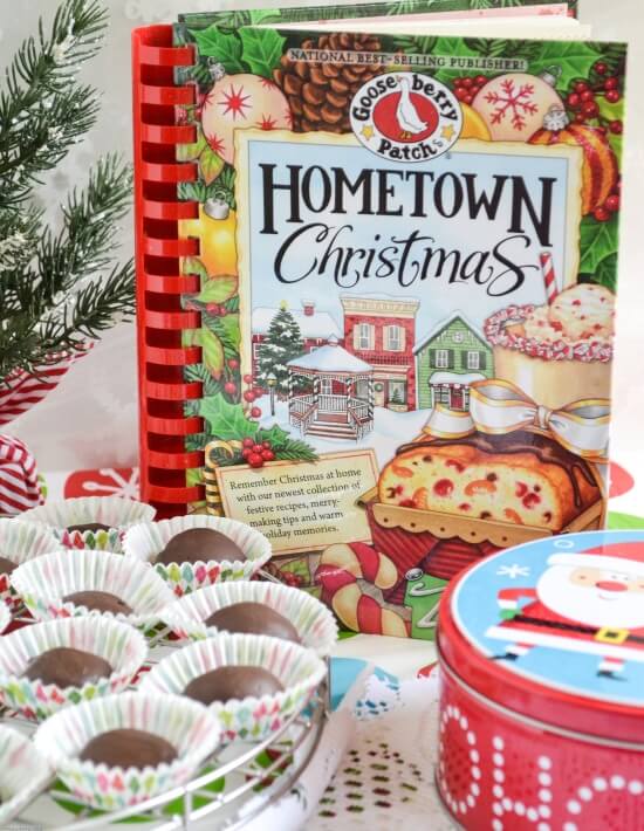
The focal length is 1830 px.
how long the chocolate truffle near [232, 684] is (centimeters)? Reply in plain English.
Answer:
Maybe 3.1 cm.
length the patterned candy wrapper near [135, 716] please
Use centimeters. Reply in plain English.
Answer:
It comes to about 5.5 cm.
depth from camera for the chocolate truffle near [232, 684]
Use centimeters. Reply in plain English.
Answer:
The depth is 59.9 cm.
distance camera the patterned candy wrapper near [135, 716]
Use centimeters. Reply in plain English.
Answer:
Close to 59.1 cm.
